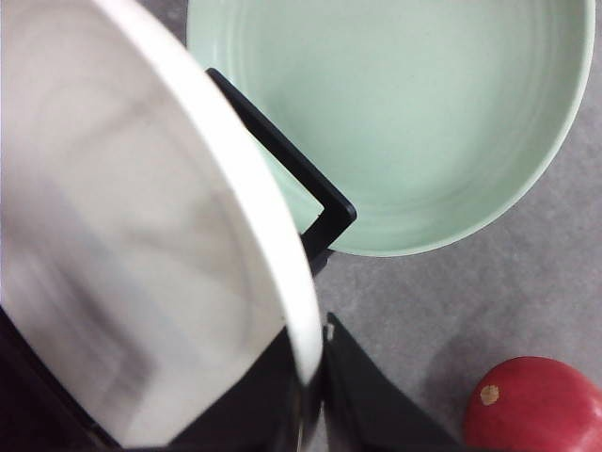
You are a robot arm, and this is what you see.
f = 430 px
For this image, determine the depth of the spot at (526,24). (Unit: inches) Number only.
7.4

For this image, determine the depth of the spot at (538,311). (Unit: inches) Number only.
12.1

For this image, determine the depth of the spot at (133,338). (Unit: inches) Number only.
6.5

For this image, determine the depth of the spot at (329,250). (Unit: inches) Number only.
11.1

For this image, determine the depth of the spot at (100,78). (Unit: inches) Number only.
5.0

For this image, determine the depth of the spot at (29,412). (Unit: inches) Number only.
8.4

